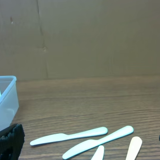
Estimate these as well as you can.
1. Is the knives near [82, 136] located on the left relative to the gripper in this image? True or false?
True.
2. I want to point straight at the knives near [82, 136]. In my camera view, up or down?
Down.
3. How far must I push the gripper forward so the fingertips line up with the knives near [82, 136]?
Roughly 0.176 metres.
